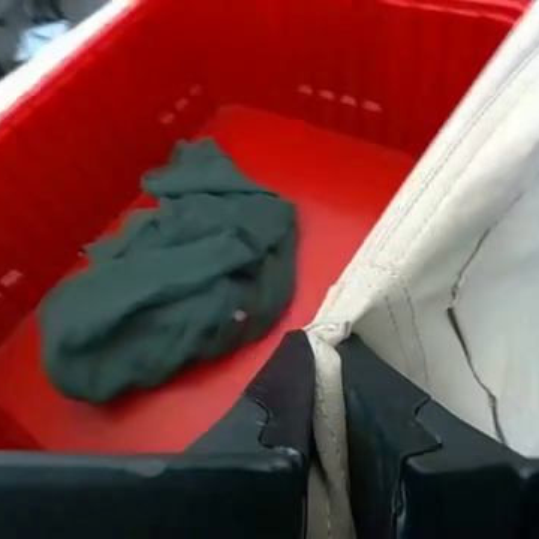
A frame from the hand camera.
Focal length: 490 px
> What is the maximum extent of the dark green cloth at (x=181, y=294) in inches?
11.8 in
